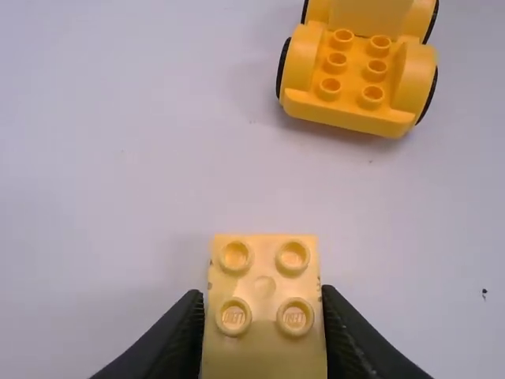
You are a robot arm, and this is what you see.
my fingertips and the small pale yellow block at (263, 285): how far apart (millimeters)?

10 mm

